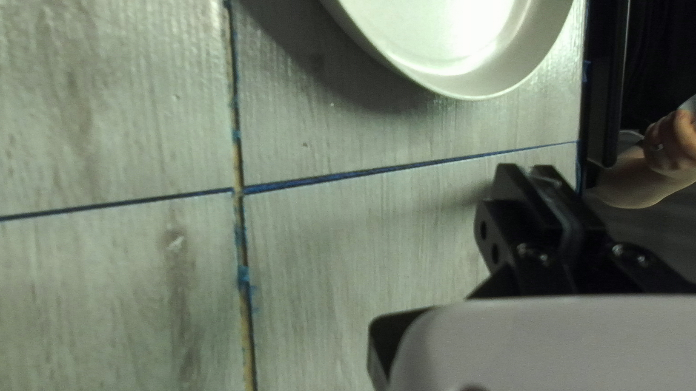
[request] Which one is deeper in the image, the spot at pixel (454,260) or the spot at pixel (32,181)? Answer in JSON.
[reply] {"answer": "spot at pixel (454,260)"}
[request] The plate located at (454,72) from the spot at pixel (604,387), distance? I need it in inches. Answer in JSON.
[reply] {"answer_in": 8.8}
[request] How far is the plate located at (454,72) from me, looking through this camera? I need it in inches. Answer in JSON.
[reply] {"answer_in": 10.4}
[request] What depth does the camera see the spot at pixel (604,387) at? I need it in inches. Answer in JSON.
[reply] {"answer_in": 2.6}
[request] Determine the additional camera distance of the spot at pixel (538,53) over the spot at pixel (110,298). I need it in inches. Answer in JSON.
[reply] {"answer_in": 5.4}
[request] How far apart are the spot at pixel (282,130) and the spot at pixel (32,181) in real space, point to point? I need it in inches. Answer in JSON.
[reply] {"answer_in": 3.7}
